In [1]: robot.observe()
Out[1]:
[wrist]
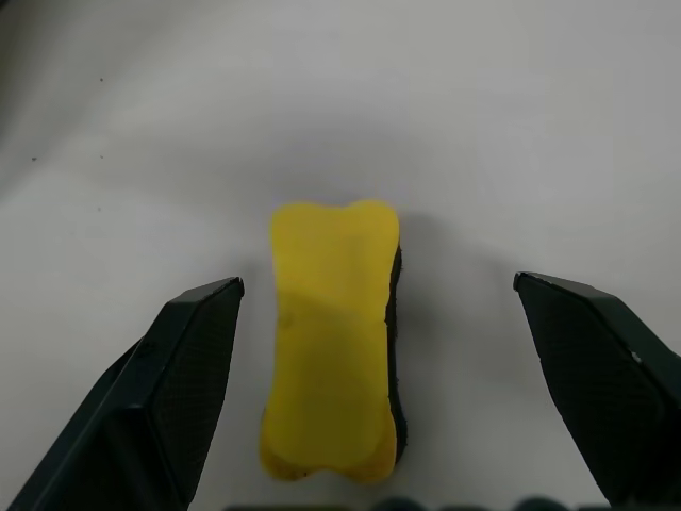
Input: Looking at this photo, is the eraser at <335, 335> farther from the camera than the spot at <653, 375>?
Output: Yes
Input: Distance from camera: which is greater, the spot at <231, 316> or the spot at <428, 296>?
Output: The spot at <428, 296>
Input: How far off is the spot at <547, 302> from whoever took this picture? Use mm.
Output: Approx. 88 millimetres
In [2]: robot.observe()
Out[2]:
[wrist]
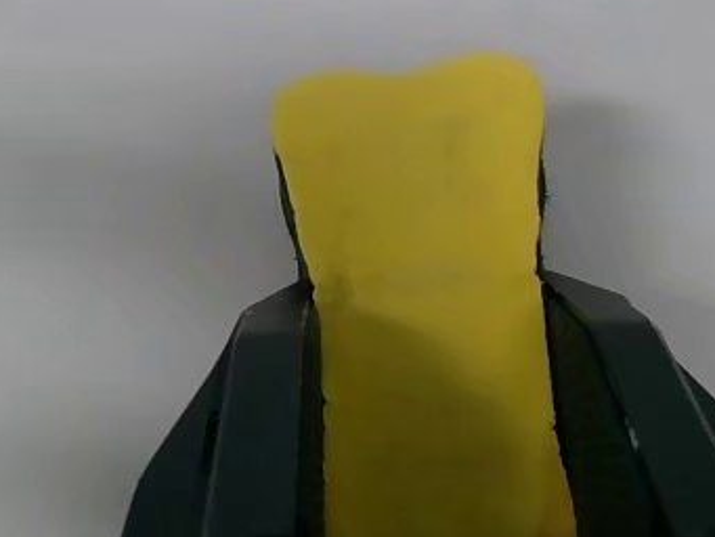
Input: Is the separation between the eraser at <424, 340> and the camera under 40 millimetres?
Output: No
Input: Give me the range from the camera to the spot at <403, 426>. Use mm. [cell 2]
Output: Approx. 88 millimetres
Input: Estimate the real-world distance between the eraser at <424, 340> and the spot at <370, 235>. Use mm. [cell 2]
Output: Approx. 14 millimetres
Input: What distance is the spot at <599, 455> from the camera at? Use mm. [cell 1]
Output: Approx. 71 millimetres
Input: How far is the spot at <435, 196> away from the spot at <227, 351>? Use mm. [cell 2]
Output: Approx. 31 millimetres
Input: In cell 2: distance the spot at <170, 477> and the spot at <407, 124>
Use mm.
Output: Approx. 53 millimetres
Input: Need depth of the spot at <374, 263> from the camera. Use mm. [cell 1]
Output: Approx. 106 millimetres
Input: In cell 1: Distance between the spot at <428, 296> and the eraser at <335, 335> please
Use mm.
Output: Approx. 35 millimetres
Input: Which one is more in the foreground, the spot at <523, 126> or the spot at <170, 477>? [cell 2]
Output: The spot at <170, 477>
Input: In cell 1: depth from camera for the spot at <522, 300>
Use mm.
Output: Approx. 99 millimetres
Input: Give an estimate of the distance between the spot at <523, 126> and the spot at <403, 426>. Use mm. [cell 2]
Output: Approx. 40 millimetres
